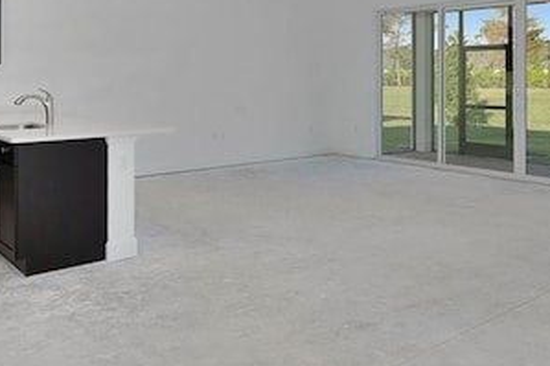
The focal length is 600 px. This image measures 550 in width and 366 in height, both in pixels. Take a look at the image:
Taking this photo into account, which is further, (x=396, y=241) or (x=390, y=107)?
(x=390, y=107)

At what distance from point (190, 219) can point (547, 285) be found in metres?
2.84

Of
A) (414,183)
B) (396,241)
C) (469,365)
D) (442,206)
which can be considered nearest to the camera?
(469,365)

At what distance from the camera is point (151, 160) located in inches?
295

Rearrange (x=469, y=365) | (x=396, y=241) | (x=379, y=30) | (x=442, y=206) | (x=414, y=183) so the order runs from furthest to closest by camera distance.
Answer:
1. (x=379, y=30)
2. (x=414, y=183)
3. (x=442, y=206)
4. (x=396, y=241)
5. (x=469, y=365)

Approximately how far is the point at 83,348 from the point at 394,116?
21.8ft

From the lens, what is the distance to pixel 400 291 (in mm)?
3584

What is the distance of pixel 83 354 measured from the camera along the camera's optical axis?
279cm

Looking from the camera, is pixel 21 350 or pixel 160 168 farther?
pixel 160 168

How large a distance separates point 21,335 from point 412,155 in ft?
21.6

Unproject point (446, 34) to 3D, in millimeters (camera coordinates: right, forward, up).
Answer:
(2252, 7782, 1971)

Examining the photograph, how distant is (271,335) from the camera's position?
299 centimetres

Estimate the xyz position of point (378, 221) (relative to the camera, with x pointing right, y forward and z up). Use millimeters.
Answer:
(873, 5231, -309)

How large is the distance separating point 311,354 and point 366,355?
0.24 m

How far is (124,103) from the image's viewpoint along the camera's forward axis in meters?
7.15

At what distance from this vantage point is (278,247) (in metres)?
4.45

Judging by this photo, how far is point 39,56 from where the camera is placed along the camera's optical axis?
20.9 ft

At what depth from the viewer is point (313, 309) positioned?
130 inches

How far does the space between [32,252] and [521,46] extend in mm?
5855

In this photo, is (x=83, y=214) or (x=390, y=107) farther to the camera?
(x=390, y=107)

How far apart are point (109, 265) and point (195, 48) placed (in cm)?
433

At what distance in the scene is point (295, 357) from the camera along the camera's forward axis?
2775mm

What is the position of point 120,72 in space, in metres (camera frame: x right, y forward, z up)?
(-1.84, 7.04, 1.32)
